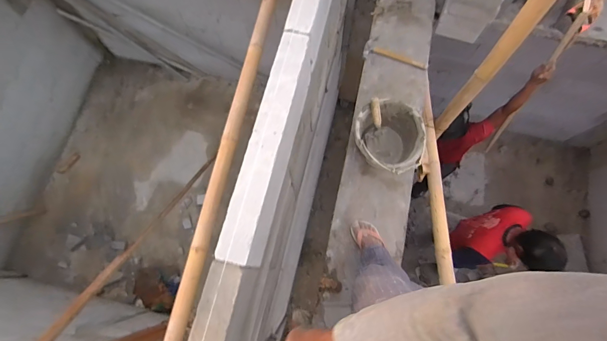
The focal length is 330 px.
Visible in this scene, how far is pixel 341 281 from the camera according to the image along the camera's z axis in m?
1.349

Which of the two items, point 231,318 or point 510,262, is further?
point 510,262

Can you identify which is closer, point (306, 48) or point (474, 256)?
point (306, 48)

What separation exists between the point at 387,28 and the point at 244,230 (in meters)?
1.422

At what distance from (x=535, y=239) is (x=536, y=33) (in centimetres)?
115.7

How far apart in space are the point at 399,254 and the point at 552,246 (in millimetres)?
934

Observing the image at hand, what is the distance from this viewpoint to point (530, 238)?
1.786 meters

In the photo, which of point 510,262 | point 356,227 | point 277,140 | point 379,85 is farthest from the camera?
point 510,262

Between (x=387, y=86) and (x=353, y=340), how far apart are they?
1.365m

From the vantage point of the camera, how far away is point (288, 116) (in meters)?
0.831

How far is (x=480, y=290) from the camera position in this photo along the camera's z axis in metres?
0.328

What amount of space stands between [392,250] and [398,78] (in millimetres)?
831

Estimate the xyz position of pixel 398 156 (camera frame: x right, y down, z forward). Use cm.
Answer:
(43.7, -6.3, 151.9)

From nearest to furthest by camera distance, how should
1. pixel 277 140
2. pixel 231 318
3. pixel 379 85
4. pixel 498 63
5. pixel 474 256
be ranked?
pixel 231 318, pixel 277 140, pixel 498 63, pixel 379 85, pixel 474 256

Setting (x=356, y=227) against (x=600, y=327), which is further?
(x=356, y=227)

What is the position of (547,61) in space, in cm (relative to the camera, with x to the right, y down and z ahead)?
(128.7, -57.8, 173.4)

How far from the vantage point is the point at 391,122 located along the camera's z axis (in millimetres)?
1477

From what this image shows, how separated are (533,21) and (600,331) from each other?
3.341 ft

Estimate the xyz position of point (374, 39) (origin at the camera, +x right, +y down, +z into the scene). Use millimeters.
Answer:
(365, -677, 1697)

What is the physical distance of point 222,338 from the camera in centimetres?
67.3

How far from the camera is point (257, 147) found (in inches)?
31.06

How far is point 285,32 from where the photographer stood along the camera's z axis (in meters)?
0.918

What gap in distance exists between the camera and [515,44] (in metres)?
1.033
